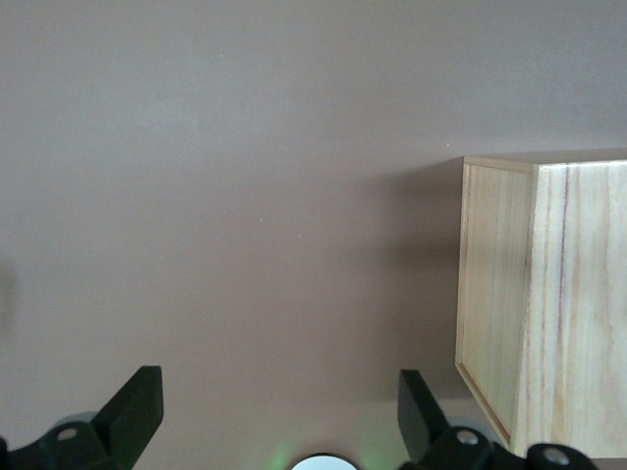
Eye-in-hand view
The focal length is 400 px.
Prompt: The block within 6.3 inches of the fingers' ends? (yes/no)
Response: No

